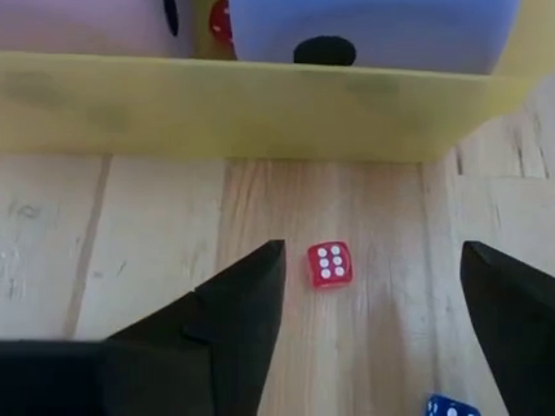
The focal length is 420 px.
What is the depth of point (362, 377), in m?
0.140
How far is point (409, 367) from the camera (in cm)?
14.2
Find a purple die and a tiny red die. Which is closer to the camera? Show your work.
Purple die: at (373, 4), depth: about 10.0 cm
Tiny red die: at (331, 265), depth: about 14.0 cm
Depths: 10.0 < 14.0
Closer to the camera: purple die
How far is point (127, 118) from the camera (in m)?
0.129
